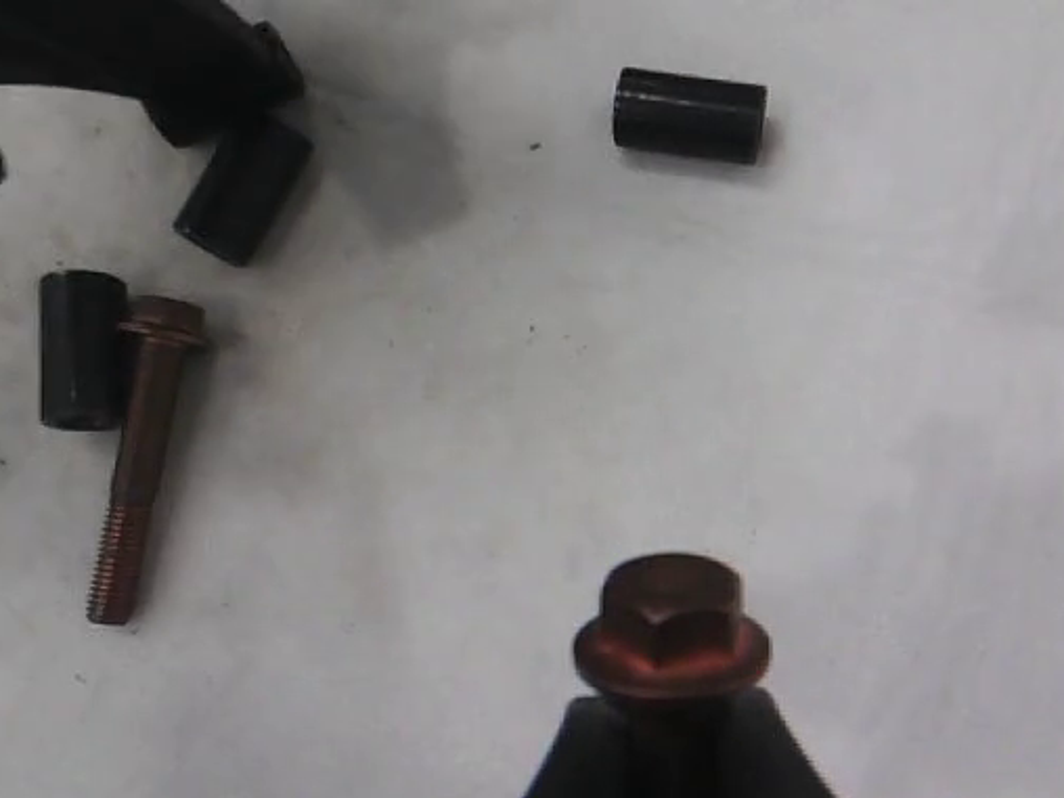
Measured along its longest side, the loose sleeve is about 0.033m.
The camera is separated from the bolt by 0.091m.
